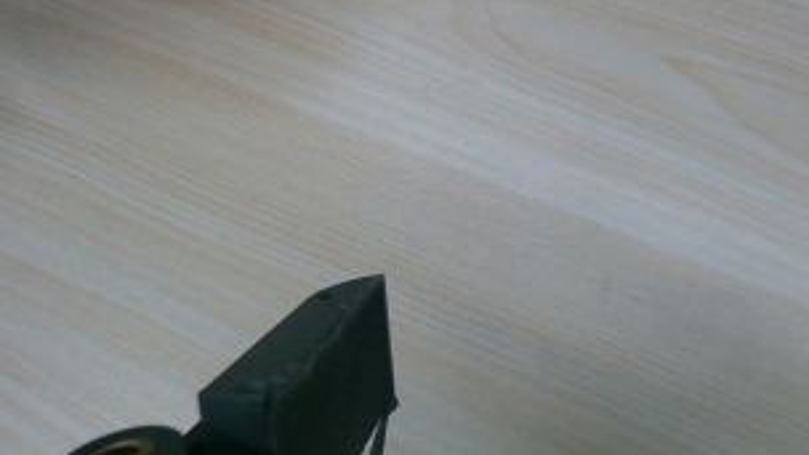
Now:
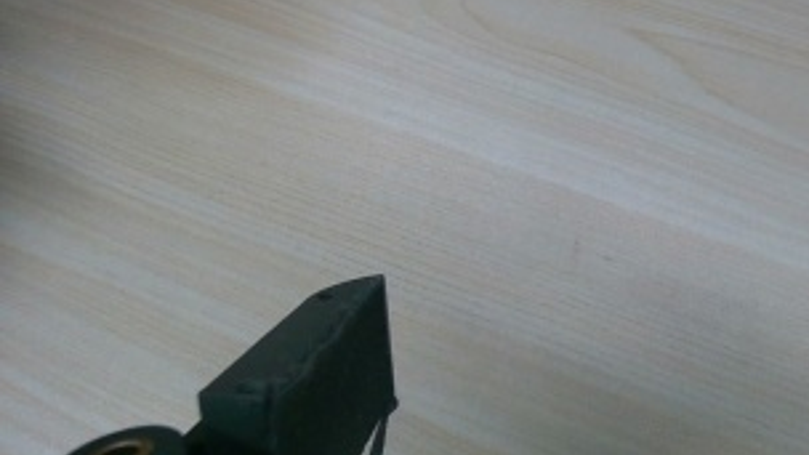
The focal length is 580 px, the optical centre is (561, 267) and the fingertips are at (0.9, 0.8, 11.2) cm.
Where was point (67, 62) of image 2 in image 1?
[92, 75]
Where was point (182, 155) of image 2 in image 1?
[205, 176]
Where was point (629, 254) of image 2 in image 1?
[660, 296]
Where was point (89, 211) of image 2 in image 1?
[112, 232]
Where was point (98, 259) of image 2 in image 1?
[118, 282]
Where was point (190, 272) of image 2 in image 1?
[209, 299]
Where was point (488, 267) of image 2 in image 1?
[513, 304]
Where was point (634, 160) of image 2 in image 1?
[667, 197]
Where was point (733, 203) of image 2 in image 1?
[768, 245]
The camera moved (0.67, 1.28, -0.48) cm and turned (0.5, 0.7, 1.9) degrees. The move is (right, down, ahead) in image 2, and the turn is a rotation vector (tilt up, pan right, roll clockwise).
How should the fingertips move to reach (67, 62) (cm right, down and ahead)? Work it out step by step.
Match in image 1: (92, 75)
Lens distortion: small
With the camera's turn undone = (92, 75) rotated by (-0.5, -0.7, -1.9) degrees = (75, 95)
Shift in y = 95 − 62 = 33 px
Pixels from centre = 95 − 267 = -172 px
Depth = (focal length × move down − pixels from centre × move ahead) ÷ shift = (580 × 1.28 − (-172) × (-0.48)) ÷ 33 = (742.4 − 82.56) ÷ 33 = 659.84 ÷ 33 = 20.0 cm
Right of the camera ≈ -17.2 cm
Down from the camera ≈ -7.2 cm
Offset = (right, down, depth) − fingertips = (-17.2, -7.2, 20.0) − (0.9, 0.8, 11.2) = (-18.1, -8.0, 8.8) cm
If I closed now, would that point be between the fingertips? no
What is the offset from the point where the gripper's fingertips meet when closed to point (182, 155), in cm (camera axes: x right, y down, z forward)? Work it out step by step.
Match in image 1: (205, 176)
Lens distortion: small
With the camera's turn undone = (205, 176) rotated by (-0.5, -0.7, -1.9) degrees = (193, 193)
Shift in y = 193 − 155 = 38 px
Pixels from centre = 193 − 267 = -74 px
Depth = (focal length × move down − pixels from centre × move ahead) ÷ shift = (580 × 1.28 − (-74) × (-0.48)) ÷ 38 = (742.4 − 35.52) ÷ 38 = 706.88 ÷ 38 = 18.6 cm
Right of the camera = (x − centre x) × depth ÷ focal length = (182 − 561) × 18.6 ÷ 580 = -12.2 cm
Down from the camera = (y − centre y) × depth ÷ focal length = (155 − 267) × 18.6 ÷ 580 = -3.6 cm
Offset = (right, down, depth) − fingertips = (-12.2, -3.6, 18.6) − (0.9, 0.8, 11.2) = (-13.1, -4.4, 7.4) cm
If I closed now, would that point be between the fingertips? no
